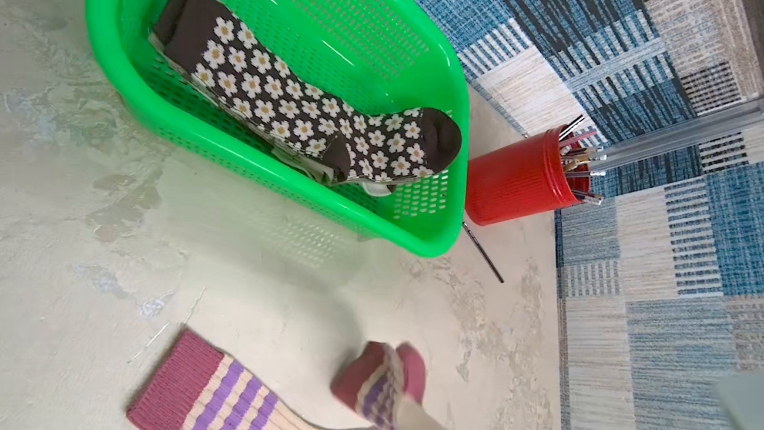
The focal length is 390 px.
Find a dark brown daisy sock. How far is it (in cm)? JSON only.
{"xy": [295, 105], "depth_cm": 38.5}
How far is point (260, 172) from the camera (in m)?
0.292
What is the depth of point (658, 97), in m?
0.709
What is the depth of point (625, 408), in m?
0.722
